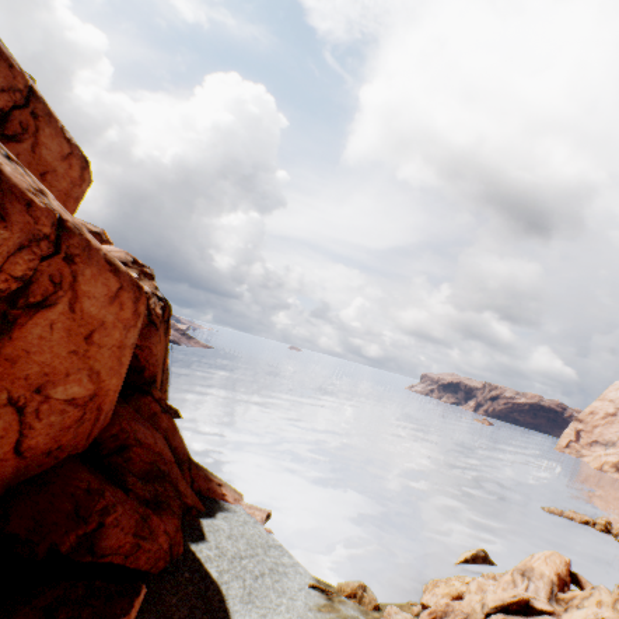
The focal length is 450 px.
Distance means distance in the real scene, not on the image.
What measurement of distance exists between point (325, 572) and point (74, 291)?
67.8 ft

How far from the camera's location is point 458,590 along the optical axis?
22202 millimetres

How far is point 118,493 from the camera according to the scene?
65.6ft

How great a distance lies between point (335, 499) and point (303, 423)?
31.1 meters

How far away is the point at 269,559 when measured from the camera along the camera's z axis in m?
25.1

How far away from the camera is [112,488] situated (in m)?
20.2

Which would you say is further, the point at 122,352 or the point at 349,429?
the point at 349,429

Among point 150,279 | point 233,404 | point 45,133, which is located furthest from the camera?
point 233,404

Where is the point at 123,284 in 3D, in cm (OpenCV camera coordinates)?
(-902, -120, 2344)

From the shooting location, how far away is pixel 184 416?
56.6m

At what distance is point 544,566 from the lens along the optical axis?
20.0 metres

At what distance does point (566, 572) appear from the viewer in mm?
19999

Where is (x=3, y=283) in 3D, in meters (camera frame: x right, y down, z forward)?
(-9.84, -0.83, 15.87)

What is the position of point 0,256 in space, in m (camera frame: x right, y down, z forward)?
(-9.59, -1.64, 15.33)

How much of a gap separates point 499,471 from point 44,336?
72.7m

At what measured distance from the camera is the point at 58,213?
753 inches

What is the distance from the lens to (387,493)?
44.7 meters

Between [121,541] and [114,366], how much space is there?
7.90 metres

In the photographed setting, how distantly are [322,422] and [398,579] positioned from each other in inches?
1922

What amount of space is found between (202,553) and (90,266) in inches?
558

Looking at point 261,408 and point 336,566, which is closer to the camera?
point 336,566

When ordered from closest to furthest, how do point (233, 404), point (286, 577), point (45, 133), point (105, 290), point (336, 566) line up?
point (105, 290), point (286, 577), point (336, 566), point (45, 133), point (233, 404)

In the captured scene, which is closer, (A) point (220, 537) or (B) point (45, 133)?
(A) point (220, 537)
